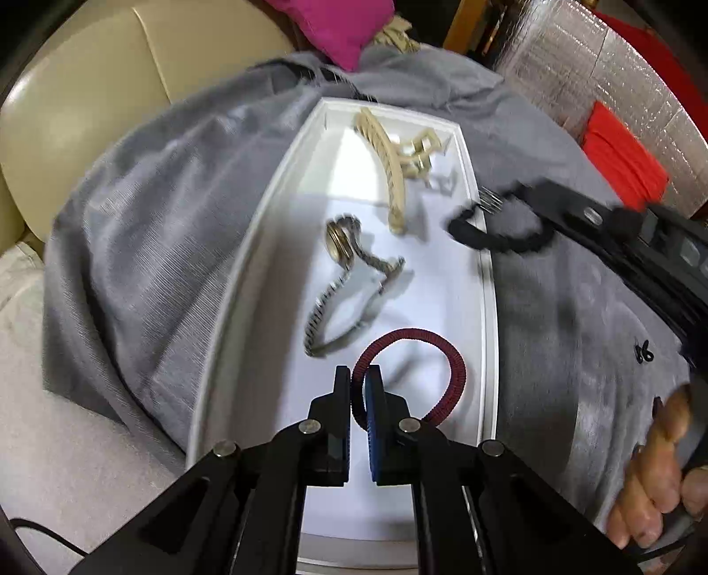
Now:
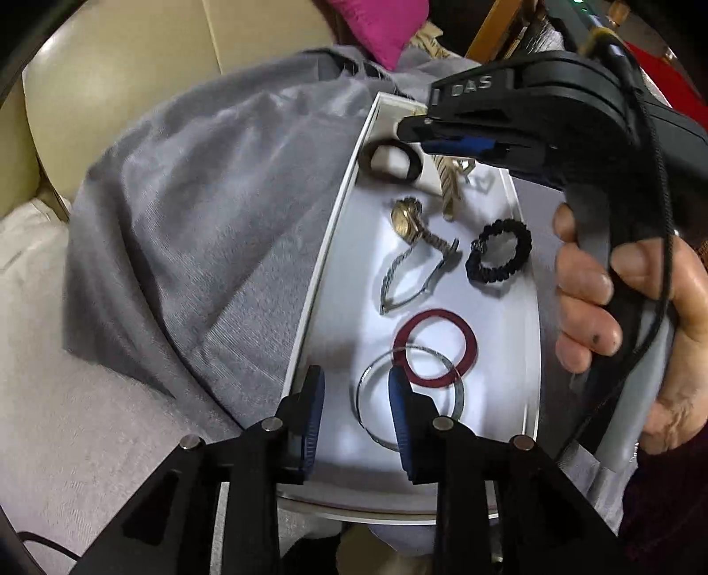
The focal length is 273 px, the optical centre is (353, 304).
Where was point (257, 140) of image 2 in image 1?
[201, 172]
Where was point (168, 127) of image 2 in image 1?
[120, 168]
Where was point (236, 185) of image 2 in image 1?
[174, 224]
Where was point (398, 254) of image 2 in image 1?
[328, 285]
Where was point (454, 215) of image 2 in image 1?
[404, 228]
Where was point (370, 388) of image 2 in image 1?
hidden
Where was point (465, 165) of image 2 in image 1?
[420, 163]
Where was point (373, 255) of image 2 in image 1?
[304, 288]
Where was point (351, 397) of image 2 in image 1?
hidden
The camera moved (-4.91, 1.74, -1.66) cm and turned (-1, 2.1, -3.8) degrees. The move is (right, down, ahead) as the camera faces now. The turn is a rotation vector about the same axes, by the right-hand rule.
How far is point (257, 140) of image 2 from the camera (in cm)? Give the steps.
Match in image 1: (201, 172)
Lens distortion: too large to triangulate
Estimated depth ≈ 20.7 cm
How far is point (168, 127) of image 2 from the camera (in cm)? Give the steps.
Match in image 1: (120, 168)
Lens distortion: too large to triangulate
Estimated depth ≈ 17.7 cm
